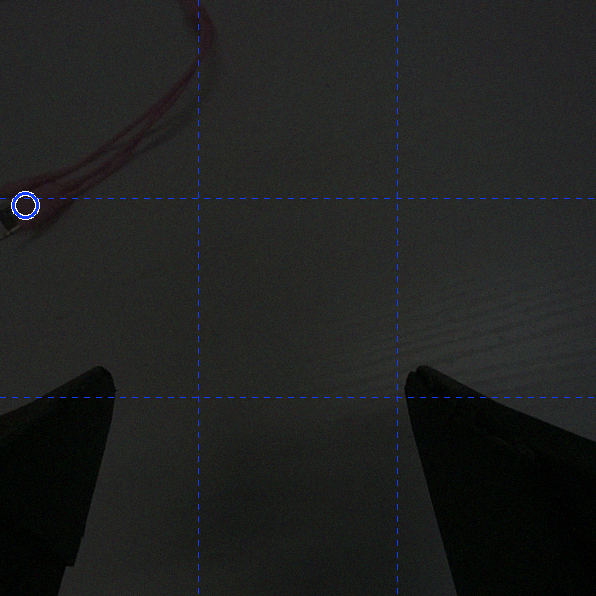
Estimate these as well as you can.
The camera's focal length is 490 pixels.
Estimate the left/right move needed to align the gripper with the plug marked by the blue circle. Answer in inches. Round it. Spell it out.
left by six inches
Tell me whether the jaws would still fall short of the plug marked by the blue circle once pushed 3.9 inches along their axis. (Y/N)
Y
